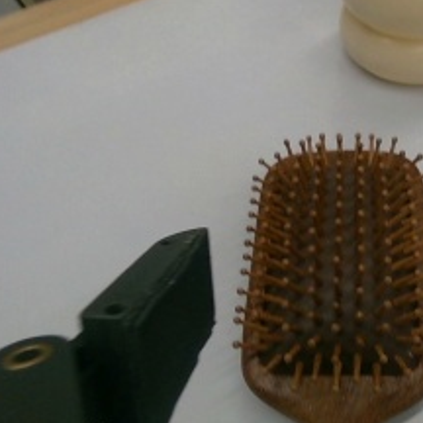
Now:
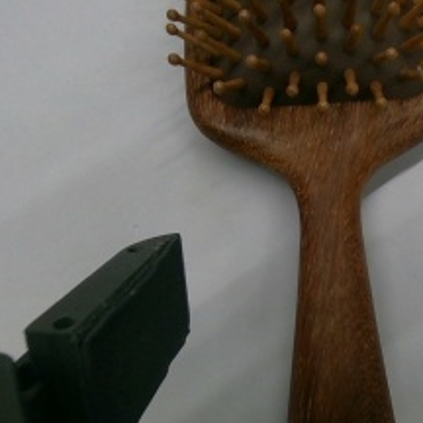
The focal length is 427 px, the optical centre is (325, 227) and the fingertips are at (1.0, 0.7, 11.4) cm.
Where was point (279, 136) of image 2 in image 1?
[304, 399]
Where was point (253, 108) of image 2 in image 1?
[288, 376]
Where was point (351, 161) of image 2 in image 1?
out of view
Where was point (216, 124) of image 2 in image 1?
[260, 383]
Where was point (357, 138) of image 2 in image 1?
[361, 405]
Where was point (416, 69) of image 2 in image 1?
[408, 336]
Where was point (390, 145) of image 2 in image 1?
[386, 411]
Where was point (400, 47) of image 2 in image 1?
[393, 322]
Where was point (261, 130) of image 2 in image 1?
[292, 393]
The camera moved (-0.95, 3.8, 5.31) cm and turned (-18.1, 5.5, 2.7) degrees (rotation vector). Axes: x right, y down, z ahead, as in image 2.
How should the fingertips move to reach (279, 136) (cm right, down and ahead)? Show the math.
Match in image 1: (304, 399)
Lens distortion: small
With the camera's turn undone = (304, 399) rotated by (18.1, -5.5, -2.7) degrees = (270, 258)
Shift in y = 258 - 136 = 122 px
Pixels from centre = 258 - 227 = 31 px
Depth = (focal length · move down - pixels from centre · move ahead) / shift = (427 · 3.8 - 31 · 5.31) / 122 = (1622.6 - 164.61) / 122 = 1457.99 / 122 = 12.0 cm
Right of the camera = (x - centre x) · depth / focal length = (279 - 325) · 12.0 / 427 = -1.3 cm
Down from the camera = (y - centre y) · depth / focal length = (136 - 227) · 12.0 / 427 = -2.6 cm
From the fingertips = (right, down, depth) - fingertips = (-1.3, -2.6, 12.0) - (1.0, 0.7, 11.4) = (-2.3, -3.3, 0.6) cm
If I closed now, would that point be between the fingertips? no
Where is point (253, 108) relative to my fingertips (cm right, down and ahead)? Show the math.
Match in image 1: (288, 376)
Lens distortion: small
With the camera's turn undone = (288, 376) rotated by (18.1, -5.5, -2.7) degrees = (253, 239)
Shift in y = 239 - 108 = 131 px
Pixels from centre = 239 - 227 = 12 px
Depth = (focal length · move down - pixels from centre · move ahead) / shift = (427 · 3.8 - 12 · 5.31) / 131 = (1622.6 - 63.72) / 131 = 1558.88 / 131 = 11.9 cm
Right of the camera = (x - centre x) · depth / focal length = (253 - 325) · 11.9 / 427 = -2.0 cm
Down from the camera = (y - centre y) · depth / focal length = (108 - 227) · 11.9 / 427 = -3.3 cm
From the fingertips = (right, down, depth) - fingertips = (-2.0, -3.3, 11.9) - (1.0, 0.7, 11.4) = (-3.0, -4.0, 0.5) cm
If I closed now, would that point be between the fingertips? no
